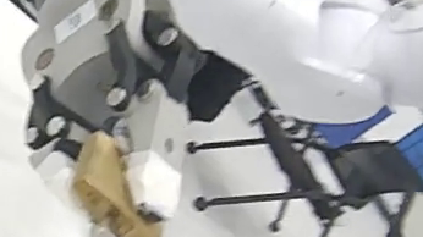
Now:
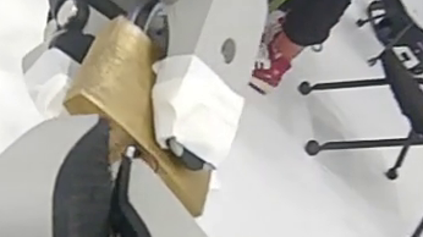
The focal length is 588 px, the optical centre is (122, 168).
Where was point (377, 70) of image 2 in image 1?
[256, 130]
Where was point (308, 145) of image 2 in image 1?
[197, 202]
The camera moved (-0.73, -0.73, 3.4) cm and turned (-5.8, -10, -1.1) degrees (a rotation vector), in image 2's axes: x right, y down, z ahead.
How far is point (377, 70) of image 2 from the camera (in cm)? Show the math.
In image 1: (256, 130)
Lens distortion: small
Without the rotation = (256, 130) rotated by (5.8, 10, 1.1) degrees = (373, 69)
Disparity in x = 373 − 377 = -4 px, too small to triangulate
Estimated depth ≈ 353.7 cm
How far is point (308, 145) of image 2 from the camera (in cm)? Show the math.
In image 1: (197, 202)
Lens distortion: small
Without the rotation = (197, 202) rotated by (5.8, 10, 1.1) degrees = (305, 145)
Disparity in x = 305 − 308 = -3 px, too small to triangulate
Estimated depth ≈ 232.4 cm
